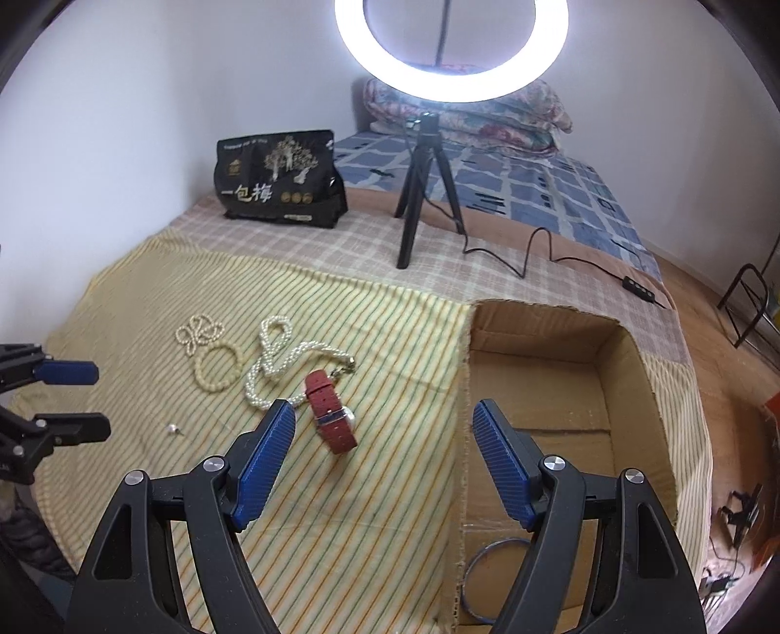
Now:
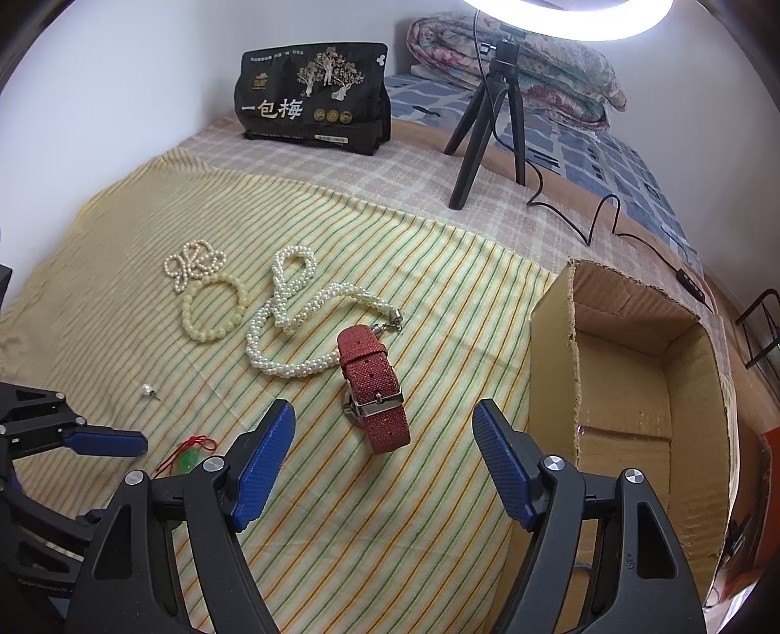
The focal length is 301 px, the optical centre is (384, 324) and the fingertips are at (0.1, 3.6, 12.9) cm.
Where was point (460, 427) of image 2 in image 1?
[402, 436]
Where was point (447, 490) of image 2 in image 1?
[394, 481]
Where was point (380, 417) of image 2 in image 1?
[332, 426]
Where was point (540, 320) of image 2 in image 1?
[460, 351]
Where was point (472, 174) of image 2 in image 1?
[411, 237]
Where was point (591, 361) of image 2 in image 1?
[518, 376]
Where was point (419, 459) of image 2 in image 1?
[371, 459]
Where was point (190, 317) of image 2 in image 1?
[201, 374]
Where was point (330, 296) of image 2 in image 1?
[301, 352]
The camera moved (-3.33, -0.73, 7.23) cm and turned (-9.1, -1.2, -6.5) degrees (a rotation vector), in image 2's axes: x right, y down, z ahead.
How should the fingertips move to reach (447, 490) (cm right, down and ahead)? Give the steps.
Match in image 1: (394, 481)
Lens distortion: large, but it has little effect on this depth
With the camera's turn undone = (394, 481) rotated by (9.1, 1.2, 6.5) degrees = (385, 425)
Parallax in y = 425 - 490 = -65 px
Pixels from centre = 425 - 324 = 101 px
Depth = (focal length × move down - pixels from centre × move ahead) / parallax = (301 × (-0.73) - 101 × 7.23) / (-65) = (-219.73 - 730.23) / (-65) = -949.96 / (-65) = 14.6 cm
Right of the camera ≈ 3.5 cm
Down from the camera ≈ 9.2 cm
Offset = (right, down, depth) - fingertips = (3.5, 9.2, 14.6) - (0.1, 3.6, 12.9) = (3.4, 5.6, 1.7) cm
If I closed now, would that point be between the fingertips? no
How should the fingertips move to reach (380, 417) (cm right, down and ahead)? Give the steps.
Match in image 1: (332, 426)
Lens distortion: too large to triangulate
Estimated depth ≈ 12.0 cm
Right of the camera = (x - centre x) × depth / focal length = (380 - 384) × 12.0 / 301 = -0.2 cm
Down from the camera = (y - centre y) × depth / focal length = (417 - 324) × 12.0 / 301 = 3.7 cm
Offset = (right, down, depth) - fingertips = (-0.2, 3.7, 12.0) - (0.1, 3.6, 12.9) = (-0.3, 0.1, -0.9) cm
If I closed now, would that point be between the fingertips? yes
